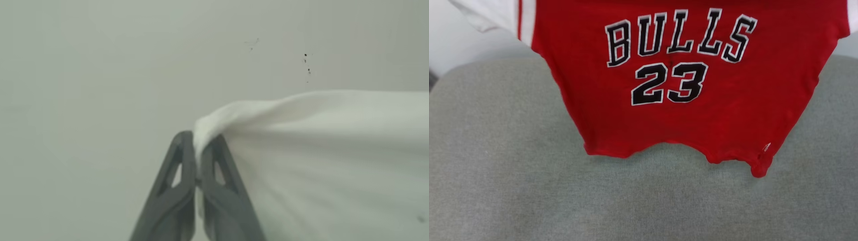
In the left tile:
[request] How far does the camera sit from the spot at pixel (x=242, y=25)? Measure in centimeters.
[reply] roughly 56.2 cm
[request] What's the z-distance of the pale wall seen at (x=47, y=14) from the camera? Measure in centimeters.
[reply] roughly 57.2 cm
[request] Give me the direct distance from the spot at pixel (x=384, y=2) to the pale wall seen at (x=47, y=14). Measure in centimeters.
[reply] roughly 56.1 cm
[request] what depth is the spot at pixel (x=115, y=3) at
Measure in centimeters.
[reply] roughly 56.7 cm
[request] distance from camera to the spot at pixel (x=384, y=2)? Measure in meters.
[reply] roughly 0.553 m
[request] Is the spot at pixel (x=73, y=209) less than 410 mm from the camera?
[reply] no
